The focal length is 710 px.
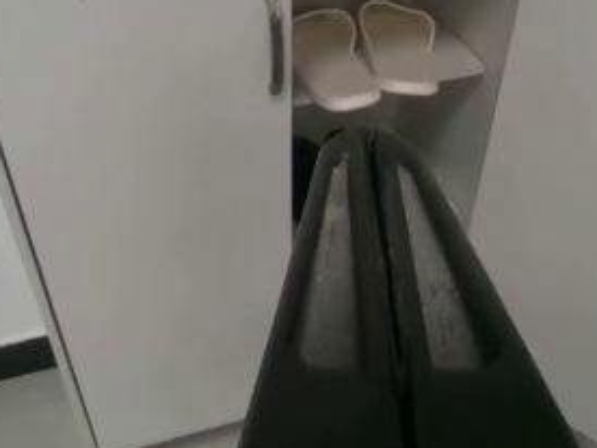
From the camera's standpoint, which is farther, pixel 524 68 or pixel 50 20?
pixel 524 68

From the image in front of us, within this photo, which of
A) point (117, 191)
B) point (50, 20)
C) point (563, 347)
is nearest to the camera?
point (50, 20)

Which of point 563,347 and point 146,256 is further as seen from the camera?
point 563,347

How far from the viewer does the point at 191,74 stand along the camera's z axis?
58.5 centimetres

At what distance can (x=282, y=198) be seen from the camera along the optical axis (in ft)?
2.332

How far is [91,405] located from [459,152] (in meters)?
0.535

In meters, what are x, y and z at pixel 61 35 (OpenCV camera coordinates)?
(-0.177, -0.141, 0.524)

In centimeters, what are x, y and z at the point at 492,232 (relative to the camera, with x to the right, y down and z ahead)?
(23.6, 1.0, 85.8)

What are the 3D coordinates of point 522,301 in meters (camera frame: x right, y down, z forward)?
(0.280, 0.097, 0.883)

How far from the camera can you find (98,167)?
2.004 feet

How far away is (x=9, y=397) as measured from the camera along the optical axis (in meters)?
1.133

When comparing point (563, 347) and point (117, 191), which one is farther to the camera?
point (563, 347)

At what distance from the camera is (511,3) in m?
0.704

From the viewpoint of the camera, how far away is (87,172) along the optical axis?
0.610 metres

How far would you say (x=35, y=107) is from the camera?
0.553 meters

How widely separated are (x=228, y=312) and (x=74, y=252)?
0.669 feet

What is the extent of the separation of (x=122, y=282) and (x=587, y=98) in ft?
1.627

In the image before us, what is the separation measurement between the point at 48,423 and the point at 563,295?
779 mm

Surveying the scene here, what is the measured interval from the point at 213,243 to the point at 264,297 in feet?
0.379

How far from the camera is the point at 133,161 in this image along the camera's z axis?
2.037 ft

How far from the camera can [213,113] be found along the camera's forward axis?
61.8 centimetres

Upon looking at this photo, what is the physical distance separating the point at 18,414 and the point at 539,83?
903 millimetres

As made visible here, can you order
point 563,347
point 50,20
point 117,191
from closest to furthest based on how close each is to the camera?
point 50,20
point 117,191
point 563,347
